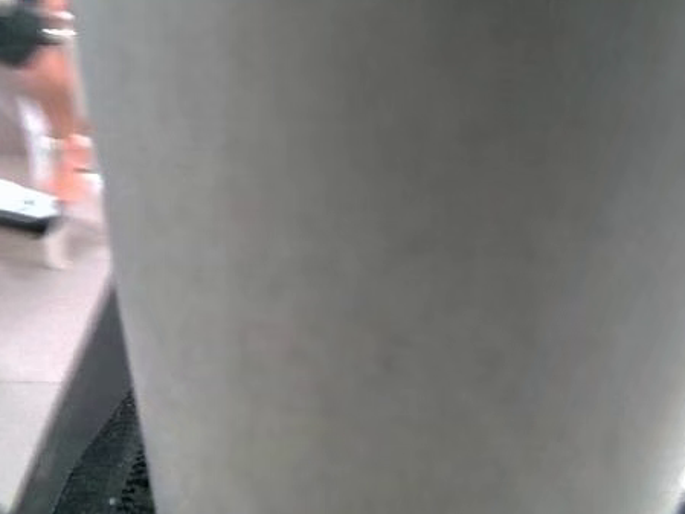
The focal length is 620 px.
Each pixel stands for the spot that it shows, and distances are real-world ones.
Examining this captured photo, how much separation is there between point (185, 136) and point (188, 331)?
0.017 m

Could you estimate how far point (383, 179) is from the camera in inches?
1.67

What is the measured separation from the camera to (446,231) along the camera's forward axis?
0.044 meters

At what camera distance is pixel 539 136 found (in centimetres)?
4.2

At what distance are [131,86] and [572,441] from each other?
0.046 metres

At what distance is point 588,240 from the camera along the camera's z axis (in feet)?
0.148

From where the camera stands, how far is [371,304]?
46 mm

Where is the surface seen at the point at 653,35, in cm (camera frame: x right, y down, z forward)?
(2.0, -1.4, 4.0)

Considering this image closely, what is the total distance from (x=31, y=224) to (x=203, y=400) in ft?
0.522

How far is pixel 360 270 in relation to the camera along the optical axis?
0.045 metres

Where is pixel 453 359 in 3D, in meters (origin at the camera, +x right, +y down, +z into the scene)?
(0.008, 0.008, 0.047)

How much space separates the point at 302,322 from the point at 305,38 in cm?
2.1

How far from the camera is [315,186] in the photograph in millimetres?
43

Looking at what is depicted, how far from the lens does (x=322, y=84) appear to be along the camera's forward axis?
0.041 metres

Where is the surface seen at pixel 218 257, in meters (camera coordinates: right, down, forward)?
(-0.010, 0.000, 0.048)

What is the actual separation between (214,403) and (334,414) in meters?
0.011

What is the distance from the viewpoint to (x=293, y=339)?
4.8 centimetres
